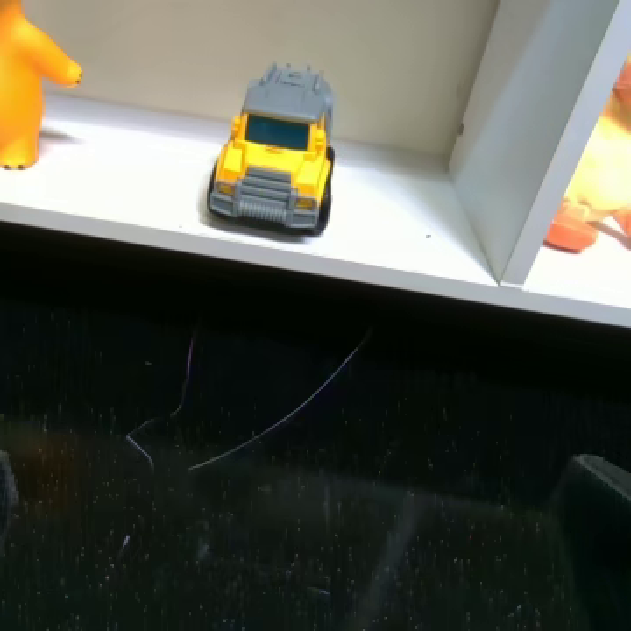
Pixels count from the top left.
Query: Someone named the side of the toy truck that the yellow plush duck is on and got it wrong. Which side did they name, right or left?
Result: left
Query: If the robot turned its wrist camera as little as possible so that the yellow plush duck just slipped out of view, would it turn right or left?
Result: left
